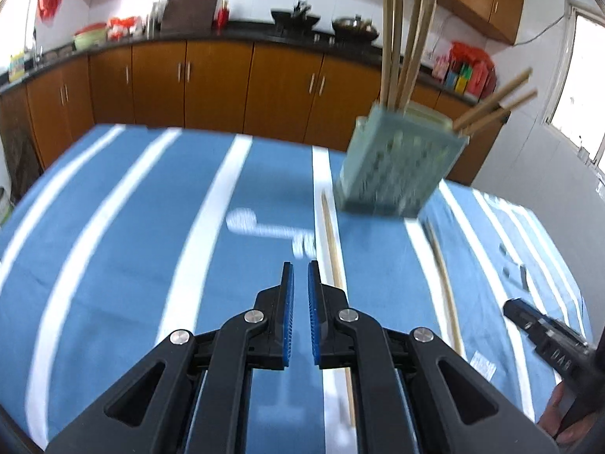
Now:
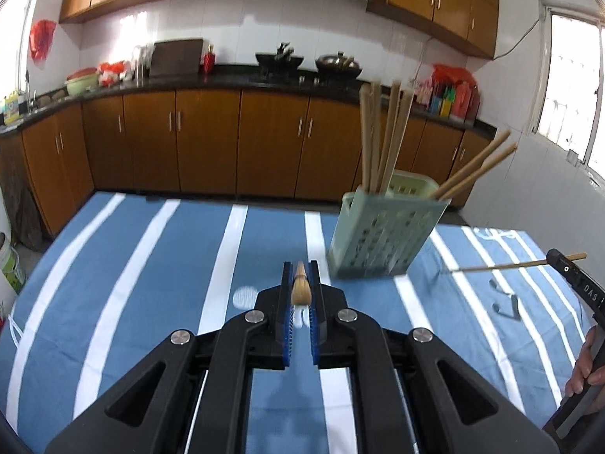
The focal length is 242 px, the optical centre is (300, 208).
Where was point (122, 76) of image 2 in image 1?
[132, 30]
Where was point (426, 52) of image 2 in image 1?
[445, 28]
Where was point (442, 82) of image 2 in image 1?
[459, 59]
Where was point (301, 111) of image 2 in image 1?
[313, 68]
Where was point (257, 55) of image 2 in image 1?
[272, 12]
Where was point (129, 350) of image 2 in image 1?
[104, 272]
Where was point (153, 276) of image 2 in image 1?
[144, 197]
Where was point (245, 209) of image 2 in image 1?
[249, 139]
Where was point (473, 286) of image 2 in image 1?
[484, 247]
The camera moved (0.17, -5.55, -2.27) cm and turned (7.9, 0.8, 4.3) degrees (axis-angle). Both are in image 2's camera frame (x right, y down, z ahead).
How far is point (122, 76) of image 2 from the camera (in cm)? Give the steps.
In image 1: (132, 30)
Lens distortion: too large to triangulate
Depth ≈ 129.7 cm
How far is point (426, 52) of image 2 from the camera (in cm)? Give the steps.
In image 1: (445, 28)
Lens distortion: too large to triangulate
Depth ≈ 159.4 cm
